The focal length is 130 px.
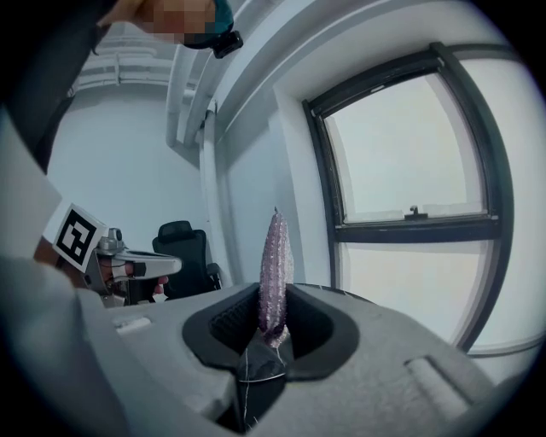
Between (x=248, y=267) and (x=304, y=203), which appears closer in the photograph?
(x=304, y=203)

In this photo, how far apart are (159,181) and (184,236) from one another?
626 millimetres

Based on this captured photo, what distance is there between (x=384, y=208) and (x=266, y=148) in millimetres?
729

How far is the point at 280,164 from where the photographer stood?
594 mm

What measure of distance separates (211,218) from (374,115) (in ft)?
4.048

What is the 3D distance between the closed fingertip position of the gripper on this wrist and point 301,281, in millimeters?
557

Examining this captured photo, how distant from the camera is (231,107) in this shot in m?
0.864

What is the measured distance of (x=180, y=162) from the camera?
3.734 ft

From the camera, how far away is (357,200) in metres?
0.670

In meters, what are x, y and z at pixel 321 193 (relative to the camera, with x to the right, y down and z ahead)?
(0.267, -0.144, 0.700)

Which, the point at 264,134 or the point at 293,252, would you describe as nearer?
the point at 293,252

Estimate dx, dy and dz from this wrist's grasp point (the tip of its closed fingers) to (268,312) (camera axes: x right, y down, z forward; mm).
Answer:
(3, 10, -31)

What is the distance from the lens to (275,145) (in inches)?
23.68

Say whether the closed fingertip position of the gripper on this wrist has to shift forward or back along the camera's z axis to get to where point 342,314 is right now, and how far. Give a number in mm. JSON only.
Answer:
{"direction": "back", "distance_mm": 51}

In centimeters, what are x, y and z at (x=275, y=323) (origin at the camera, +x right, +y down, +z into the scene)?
(0.1, 7.0, 7.3)

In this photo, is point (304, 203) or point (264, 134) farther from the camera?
point (264, 134)

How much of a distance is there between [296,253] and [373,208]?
0.494 meters

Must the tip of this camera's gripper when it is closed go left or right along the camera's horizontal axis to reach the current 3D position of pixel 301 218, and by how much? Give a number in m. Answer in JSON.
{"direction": "right", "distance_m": 0.129}

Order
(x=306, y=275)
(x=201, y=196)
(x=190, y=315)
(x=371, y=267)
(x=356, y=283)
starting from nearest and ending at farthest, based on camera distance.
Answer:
(x=190, y=315), (x=306, y=275), (x=371, y=267), (x=356, y=283), (x=201, y=196)

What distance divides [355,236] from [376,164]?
0.412 metres

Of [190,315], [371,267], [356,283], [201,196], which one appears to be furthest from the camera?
[201,196]

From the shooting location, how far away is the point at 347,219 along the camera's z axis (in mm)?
713

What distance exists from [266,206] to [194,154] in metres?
1.178

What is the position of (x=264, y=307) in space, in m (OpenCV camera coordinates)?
(-0.006, 0.061, 0.077)

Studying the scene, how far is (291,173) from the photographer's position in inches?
21.67

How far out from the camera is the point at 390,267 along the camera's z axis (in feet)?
1.774

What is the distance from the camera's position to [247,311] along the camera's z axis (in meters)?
0.074
